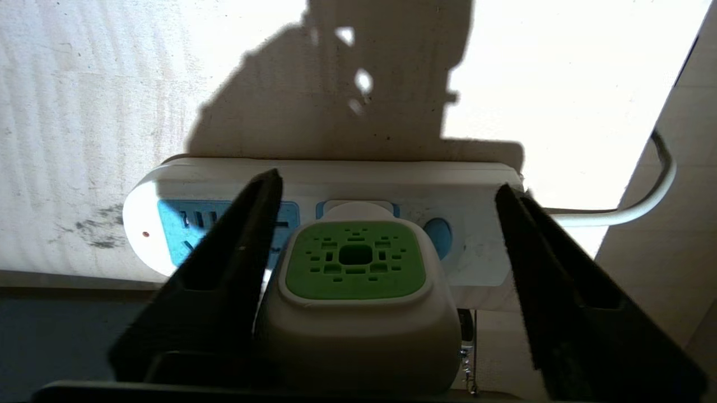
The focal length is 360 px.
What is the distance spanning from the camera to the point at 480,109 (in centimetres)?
15.5

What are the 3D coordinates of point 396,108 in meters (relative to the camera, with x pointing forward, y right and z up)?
(0.156, 0.016, 0.040)

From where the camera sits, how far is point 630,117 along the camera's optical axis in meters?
0.155

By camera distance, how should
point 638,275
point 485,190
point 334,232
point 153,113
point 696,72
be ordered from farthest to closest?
point 638,275
point 696,72
point 153,113
point 485,190
point 334,232

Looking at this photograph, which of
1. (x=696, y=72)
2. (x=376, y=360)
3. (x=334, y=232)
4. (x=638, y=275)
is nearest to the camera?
(x=376, y=360)

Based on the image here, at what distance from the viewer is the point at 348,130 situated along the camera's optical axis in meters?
0.161

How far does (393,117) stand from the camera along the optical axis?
0.518 ft

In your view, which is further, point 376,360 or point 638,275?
point 638,275

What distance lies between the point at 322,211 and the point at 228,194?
37 millimetres

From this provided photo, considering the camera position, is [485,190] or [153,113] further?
[153,113]

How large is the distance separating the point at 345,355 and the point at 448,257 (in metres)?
0.088

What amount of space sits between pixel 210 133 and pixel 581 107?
0.536 feet

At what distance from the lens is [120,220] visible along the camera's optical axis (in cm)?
18.5

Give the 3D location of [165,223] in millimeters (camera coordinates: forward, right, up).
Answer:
(147, -79, -9)

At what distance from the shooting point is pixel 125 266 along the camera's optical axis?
7.92 inches

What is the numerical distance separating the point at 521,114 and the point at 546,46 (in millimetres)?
28

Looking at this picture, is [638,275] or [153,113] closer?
[153,113]

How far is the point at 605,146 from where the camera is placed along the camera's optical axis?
16.1 centimetres

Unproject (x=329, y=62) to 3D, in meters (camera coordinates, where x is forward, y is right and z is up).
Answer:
(0.148, -0.012, 0.057)

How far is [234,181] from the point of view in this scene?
0.447 feet

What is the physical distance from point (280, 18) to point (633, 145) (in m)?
0.163

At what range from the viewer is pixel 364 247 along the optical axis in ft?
0.298

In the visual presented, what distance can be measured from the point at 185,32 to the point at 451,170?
121 millimetres
